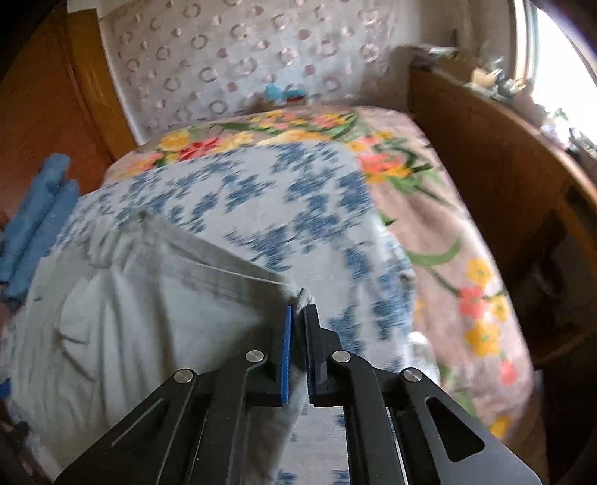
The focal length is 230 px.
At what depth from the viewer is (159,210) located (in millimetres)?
223

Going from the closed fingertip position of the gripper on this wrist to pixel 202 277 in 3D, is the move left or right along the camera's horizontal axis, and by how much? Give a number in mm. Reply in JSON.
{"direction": "left", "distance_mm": 65}

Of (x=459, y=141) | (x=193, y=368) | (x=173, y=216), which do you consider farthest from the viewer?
(x=459, y=141)

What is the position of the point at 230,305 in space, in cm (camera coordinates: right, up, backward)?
(-4.0, -2.9, -14.1)

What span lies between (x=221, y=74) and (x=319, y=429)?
205.9 cm

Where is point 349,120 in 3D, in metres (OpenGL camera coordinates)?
(0.249, 0.636, -0.922)

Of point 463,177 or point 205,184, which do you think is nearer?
point 205,184

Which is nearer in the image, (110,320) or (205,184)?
(110,320)

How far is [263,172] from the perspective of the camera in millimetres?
232

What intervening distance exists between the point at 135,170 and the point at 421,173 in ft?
3.679

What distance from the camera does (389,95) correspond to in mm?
1457

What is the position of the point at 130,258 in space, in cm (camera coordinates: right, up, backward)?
(-14.7, 0.1, -17.1)

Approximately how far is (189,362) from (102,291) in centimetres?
11.3

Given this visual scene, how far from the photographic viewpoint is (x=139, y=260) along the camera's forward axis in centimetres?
16.8

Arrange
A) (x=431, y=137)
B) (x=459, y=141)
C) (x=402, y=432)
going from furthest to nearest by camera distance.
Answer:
(x=431, y=137) → (x=459, y=141) → (x=402, y=432)

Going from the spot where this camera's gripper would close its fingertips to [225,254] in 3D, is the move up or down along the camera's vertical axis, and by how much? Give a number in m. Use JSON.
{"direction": "up", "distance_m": 0.040}

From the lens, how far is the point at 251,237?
0.177 metres

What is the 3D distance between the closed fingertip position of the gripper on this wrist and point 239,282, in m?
0.046

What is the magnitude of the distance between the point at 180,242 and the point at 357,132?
904mm

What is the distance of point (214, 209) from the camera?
0.207 m

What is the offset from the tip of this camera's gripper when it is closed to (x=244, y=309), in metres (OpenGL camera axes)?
(-0.032, 0.006, -0.009)

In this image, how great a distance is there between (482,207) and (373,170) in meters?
0.843

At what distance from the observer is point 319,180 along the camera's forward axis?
0.212 meters

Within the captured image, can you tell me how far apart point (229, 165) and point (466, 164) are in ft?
4.601

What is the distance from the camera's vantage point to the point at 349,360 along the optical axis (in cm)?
7.5

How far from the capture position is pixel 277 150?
0.261 m

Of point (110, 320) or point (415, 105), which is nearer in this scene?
point (110, 320)
